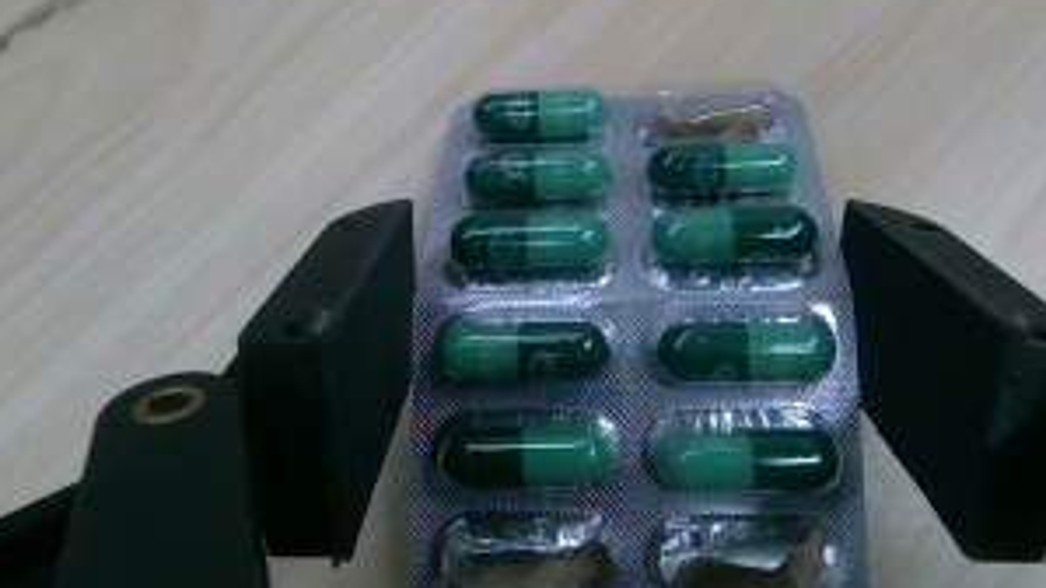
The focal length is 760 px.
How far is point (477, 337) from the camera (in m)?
0.085
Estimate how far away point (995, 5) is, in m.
0.140
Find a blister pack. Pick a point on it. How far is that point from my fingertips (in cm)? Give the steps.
Where the fingertips would meet: pixel (624, 253), depth ≈ 11.4 cm
Blister pack: pixel (638, 460), depth ≈ 8.2 cm
Ahead = object depth - fingertip depth = 8.2 - 11.4 = -3.2 cm
Right of the fingertips ≈ -0.1 cm
Down from the fingertips ≈ 2.0 cm
Distance = sqrt(ahead^2 + right^2 + down^2) = sqrt((-3.2)^2 + (-0.1)^2 + 2.0^2) = 3.8 cm
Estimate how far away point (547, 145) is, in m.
0.104
